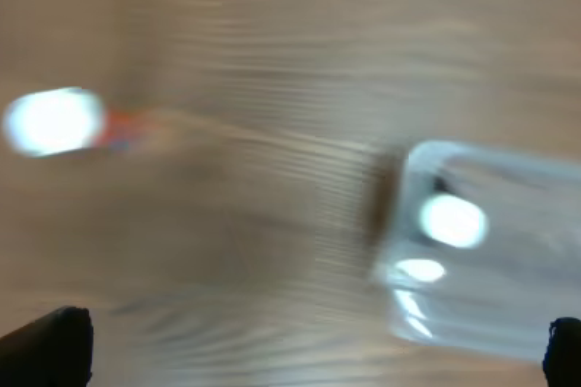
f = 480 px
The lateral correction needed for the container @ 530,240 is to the right.
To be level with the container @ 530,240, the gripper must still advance 27.2 centimetres.
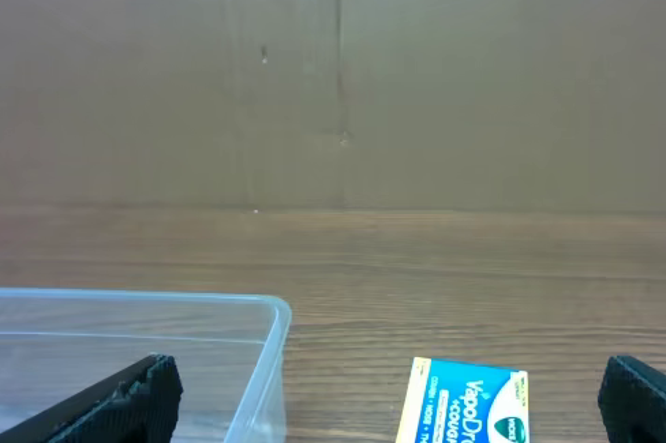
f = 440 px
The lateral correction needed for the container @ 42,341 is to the left.
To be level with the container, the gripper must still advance 16.8 centimetres.
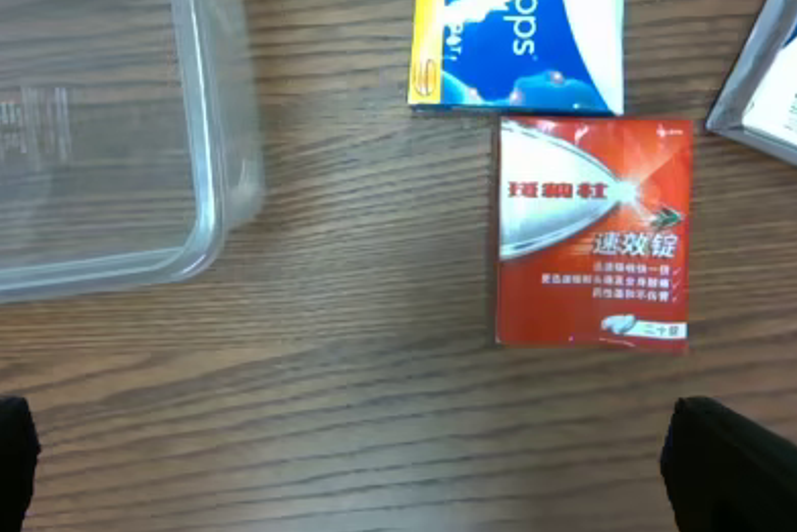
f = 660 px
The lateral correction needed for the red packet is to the right.
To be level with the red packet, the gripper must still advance 15.1 centimetres.
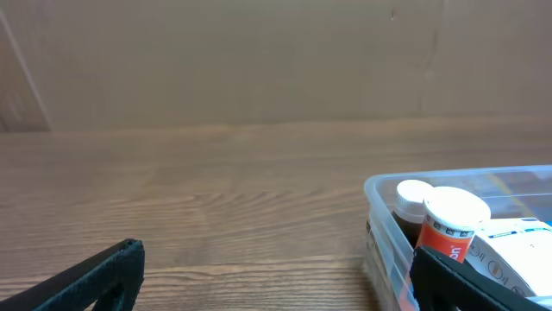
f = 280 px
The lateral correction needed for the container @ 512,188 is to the right.
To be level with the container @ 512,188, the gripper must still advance 16.8 centimetres.
